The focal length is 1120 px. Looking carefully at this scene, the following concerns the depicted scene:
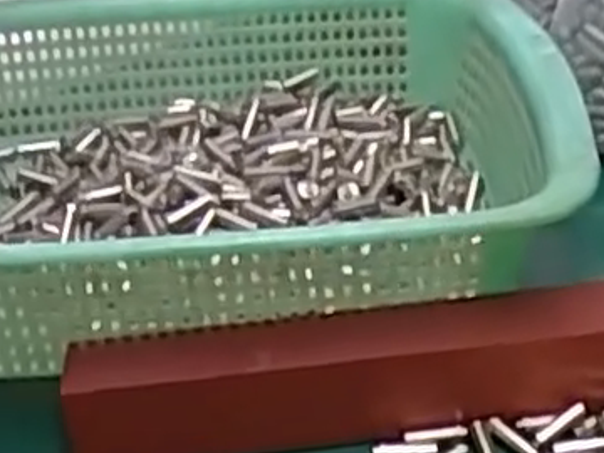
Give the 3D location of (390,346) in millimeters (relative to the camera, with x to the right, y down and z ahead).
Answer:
(29, 39, 370)

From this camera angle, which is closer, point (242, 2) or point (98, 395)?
point (98, 395)

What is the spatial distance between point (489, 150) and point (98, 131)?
7.25 inches

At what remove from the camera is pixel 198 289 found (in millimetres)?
374

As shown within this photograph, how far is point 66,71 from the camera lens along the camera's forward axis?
21.29 inches

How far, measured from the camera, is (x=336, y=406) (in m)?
0.378

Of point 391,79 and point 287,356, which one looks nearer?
point 287,356

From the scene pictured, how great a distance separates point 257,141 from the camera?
473 mm

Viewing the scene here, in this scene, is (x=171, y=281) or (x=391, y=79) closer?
(x=171, y=281)

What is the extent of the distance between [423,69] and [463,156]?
0.172 feet

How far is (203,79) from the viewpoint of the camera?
54.3 centimetres

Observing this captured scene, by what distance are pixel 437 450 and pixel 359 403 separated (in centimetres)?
3.0

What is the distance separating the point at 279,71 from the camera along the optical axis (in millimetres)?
542

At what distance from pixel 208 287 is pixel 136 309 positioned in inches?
1.02

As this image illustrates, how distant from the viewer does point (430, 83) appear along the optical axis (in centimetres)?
53.7

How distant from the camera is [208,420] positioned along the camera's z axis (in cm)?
37.6

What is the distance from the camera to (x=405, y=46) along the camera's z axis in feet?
1.772

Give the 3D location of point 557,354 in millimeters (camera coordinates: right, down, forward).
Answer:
(85, 42, 374)

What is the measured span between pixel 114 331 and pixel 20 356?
3.5 cm

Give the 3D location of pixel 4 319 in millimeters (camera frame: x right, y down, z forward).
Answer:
(-99, 31, 377)

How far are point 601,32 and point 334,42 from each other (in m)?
0.124
